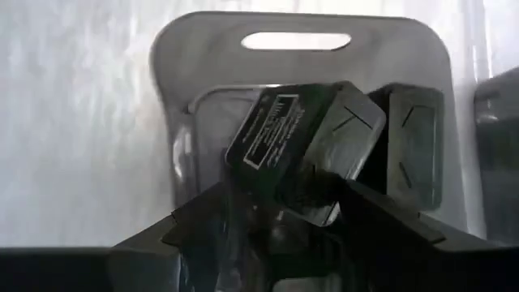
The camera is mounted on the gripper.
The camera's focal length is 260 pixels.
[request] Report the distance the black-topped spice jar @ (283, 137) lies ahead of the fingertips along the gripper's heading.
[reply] 0.3in
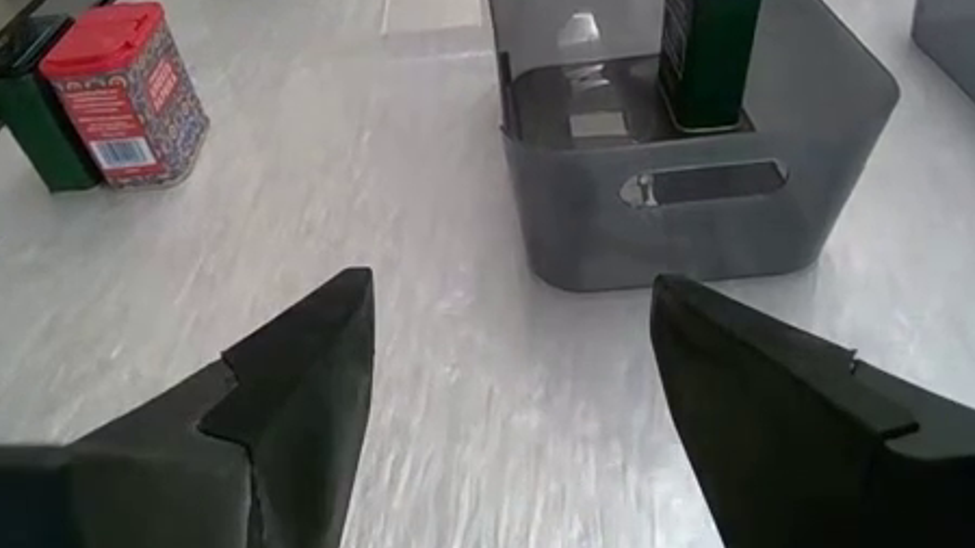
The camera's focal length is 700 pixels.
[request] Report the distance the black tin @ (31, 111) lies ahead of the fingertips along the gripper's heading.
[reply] 9.7in
